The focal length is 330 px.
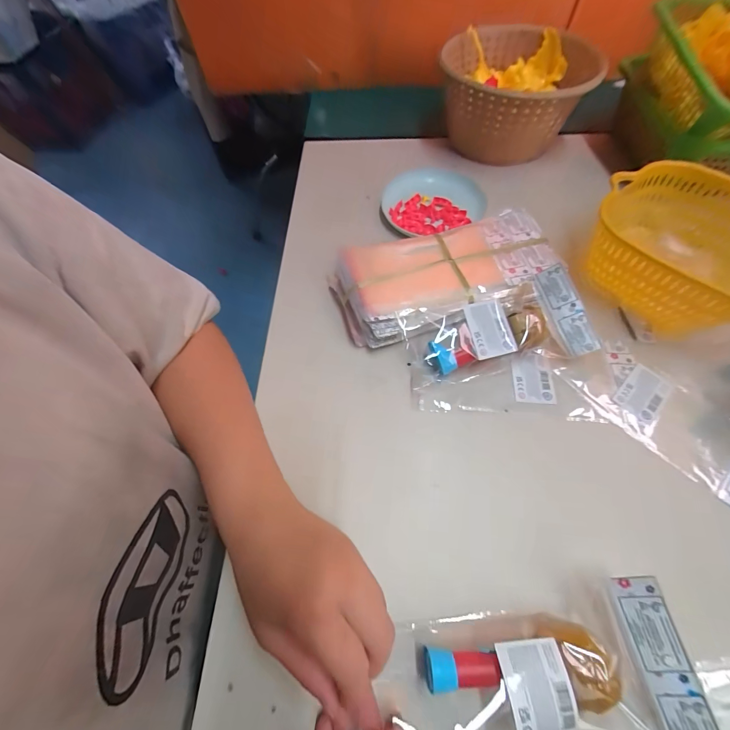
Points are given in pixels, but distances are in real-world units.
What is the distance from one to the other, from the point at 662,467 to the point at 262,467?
0.359 m

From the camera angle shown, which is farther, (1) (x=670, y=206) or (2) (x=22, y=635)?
(1) (x=670, y=206)

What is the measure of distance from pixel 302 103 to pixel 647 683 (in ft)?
3.370

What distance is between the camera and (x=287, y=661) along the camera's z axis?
201mm

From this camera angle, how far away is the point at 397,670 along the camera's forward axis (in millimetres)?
249

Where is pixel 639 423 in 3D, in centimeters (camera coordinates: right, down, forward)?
(27.1, 5.8, 32.6)

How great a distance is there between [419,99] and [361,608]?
33.04 inches

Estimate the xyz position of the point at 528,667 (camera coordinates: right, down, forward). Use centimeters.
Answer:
(10.5, 19.4, 21.1)

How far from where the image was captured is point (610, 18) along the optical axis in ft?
2.177

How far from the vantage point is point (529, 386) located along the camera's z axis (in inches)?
13.75

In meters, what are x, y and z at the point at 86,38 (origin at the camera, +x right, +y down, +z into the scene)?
(-1.425, -1.670, 1.688)

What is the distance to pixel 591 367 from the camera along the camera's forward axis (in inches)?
13.94

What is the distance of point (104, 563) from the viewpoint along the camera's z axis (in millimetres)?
174

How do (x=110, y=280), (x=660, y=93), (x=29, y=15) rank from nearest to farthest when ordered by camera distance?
1. (x=110, y=280)
2. (x=660, y=93)
3. (x=29, y=15)

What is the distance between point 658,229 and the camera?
17.05 inches

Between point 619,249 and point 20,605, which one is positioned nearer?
point 20,605

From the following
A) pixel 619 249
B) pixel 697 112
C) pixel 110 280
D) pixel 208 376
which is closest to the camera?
pixel 110 280

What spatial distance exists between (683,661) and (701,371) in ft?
0.887

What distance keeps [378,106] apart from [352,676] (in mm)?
905

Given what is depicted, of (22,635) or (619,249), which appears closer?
(22,635)

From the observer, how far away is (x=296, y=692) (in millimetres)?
241

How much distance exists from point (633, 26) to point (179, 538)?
119.8cm

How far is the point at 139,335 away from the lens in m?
0.256
